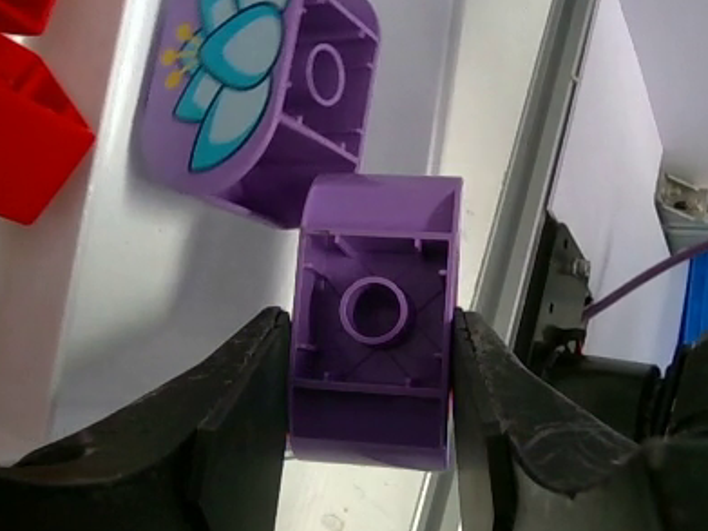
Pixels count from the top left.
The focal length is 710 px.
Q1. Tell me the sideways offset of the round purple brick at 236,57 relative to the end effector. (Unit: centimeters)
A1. 2.8 left

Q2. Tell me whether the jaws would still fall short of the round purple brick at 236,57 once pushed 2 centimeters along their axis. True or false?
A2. True

